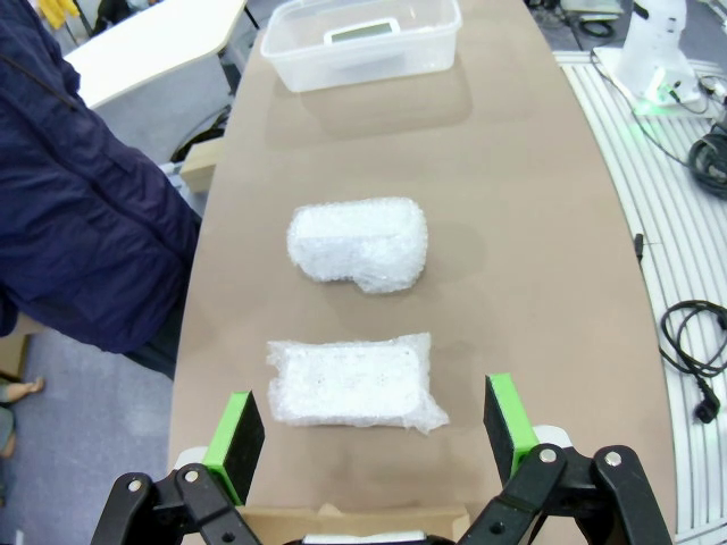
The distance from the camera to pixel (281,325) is 50 centimeters.
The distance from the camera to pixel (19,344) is 176 centimeters.
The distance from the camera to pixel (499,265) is 47 centimeters.
